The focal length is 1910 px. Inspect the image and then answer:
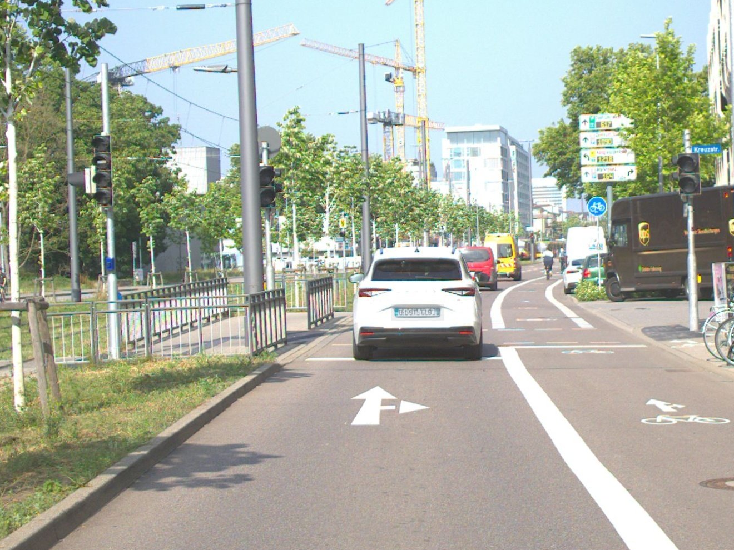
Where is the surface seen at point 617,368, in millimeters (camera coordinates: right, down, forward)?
(3205, 1187, 24279)

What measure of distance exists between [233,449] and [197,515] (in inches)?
150

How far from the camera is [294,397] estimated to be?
64.5 feet

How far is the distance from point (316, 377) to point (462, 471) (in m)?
9.88

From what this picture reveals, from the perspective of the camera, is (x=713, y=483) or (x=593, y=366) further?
(x=593, y=366)

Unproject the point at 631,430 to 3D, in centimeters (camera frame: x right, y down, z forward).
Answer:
(226, 132, 1621)

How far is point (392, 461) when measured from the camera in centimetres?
1387

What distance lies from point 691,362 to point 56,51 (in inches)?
425

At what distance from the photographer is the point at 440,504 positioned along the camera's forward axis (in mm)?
11622

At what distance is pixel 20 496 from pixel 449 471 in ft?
10.8

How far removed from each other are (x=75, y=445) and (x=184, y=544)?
4707 mm

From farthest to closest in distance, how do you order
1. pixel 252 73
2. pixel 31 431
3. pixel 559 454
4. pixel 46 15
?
pixel 252 73, pixel 46 15, pixel 31 431, pixel 559 454

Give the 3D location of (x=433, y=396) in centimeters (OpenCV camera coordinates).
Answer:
(69, 126, 1973)

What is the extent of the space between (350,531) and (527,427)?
20.8 feet

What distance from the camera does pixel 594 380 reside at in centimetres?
2219

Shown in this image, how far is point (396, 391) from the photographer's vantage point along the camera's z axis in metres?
20.6

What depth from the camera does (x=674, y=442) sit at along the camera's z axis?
15138 millimetres

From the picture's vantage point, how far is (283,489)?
12.3 m

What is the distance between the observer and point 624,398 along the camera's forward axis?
64.6 ft

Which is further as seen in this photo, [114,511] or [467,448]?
[467,448]

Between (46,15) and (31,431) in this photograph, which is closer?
(31,431)

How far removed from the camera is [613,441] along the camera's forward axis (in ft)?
50.3

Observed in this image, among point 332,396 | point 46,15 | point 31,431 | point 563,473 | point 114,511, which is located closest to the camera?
point 114,511
